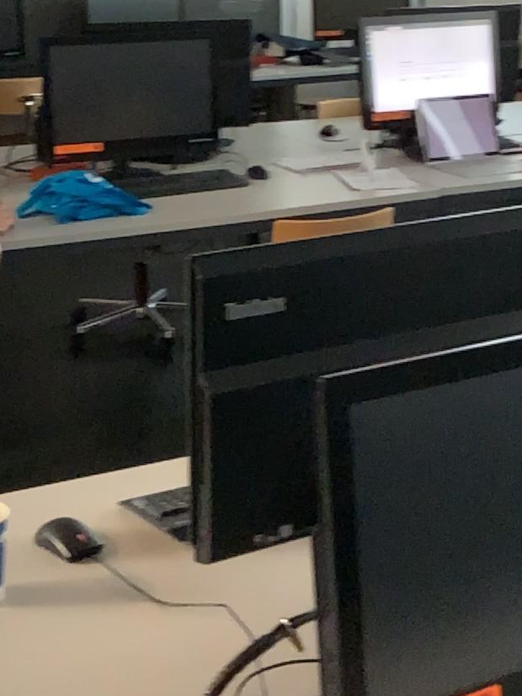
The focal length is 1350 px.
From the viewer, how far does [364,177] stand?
4.30 metres

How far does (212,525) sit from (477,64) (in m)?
3.48

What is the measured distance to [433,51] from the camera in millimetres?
4707

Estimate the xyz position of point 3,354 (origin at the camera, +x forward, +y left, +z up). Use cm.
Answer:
(480, 91, -2)

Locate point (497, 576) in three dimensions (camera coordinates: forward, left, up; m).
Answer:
(1.31, -0.23, -0.22)

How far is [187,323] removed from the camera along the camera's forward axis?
5.12 ft

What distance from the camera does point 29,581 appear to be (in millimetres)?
1772

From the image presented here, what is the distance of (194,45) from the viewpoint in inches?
183

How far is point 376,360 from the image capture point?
4.21 ft

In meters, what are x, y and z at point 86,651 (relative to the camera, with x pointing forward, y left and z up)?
(1.62, 0.21, -0.36)

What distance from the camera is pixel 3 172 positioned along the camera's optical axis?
4543mm

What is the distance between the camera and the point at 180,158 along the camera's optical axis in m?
4.37

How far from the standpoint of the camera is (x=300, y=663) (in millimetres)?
1583
